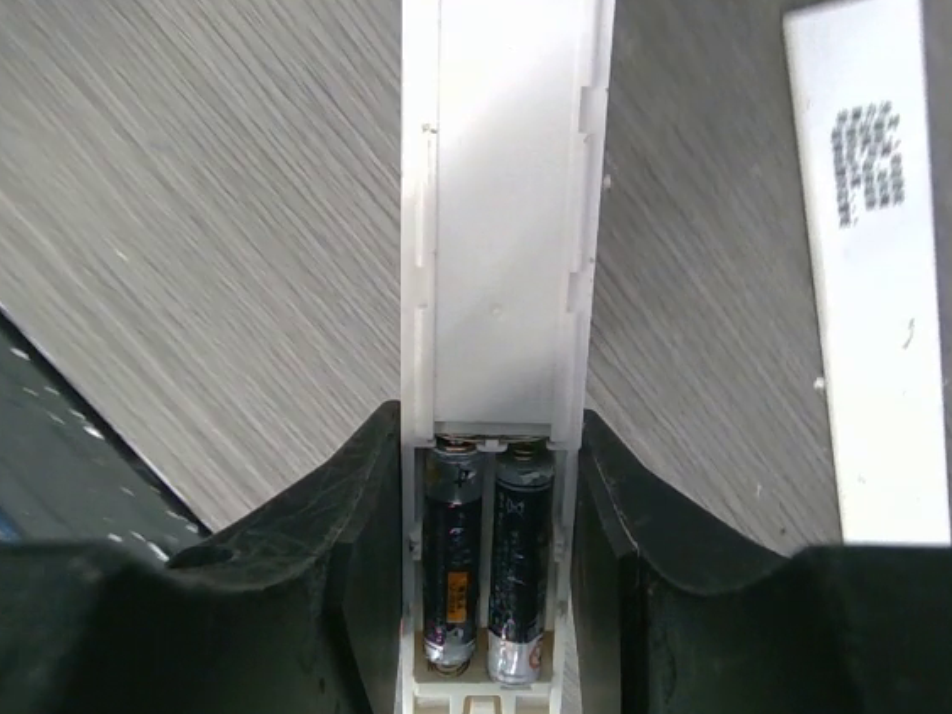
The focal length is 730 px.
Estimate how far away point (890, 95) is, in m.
0.17
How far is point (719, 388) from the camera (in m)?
0.20
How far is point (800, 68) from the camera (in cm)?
16.8
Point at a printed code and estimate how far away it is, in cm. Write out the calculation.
Location: (868, 126)
Opposite edges: (863, 107), (872, 209)
Apparent size = √((872 - 863)² + (209 - 107)²) = 102 px
Physical size ≈ 2.5 cm
Distance from the camera = focal length · physical size / apparent size = 730 · 2.5 / 102 = 17.9 cm
